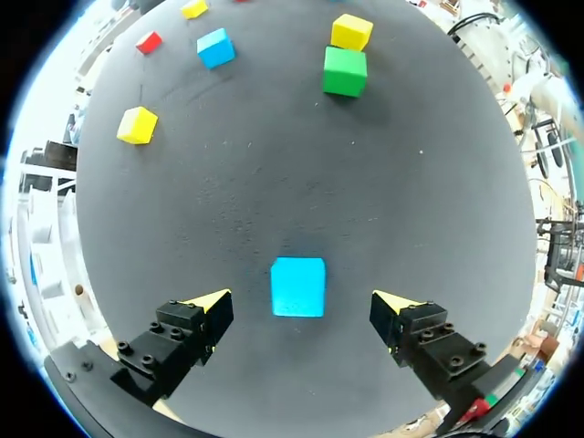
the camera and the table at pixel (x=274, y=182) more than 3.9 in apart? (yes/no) Yes.
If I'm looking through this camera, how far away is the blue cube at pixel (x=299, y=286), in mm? 102 mm.
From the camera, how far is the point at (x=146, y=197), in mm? 137 mm.
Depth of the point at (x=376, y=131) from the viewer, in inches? 5.0 in.
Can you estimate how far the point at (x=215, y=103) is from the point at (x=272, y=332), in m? 0.198 m.
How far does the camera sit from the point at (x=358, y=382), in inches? 5.2 in.
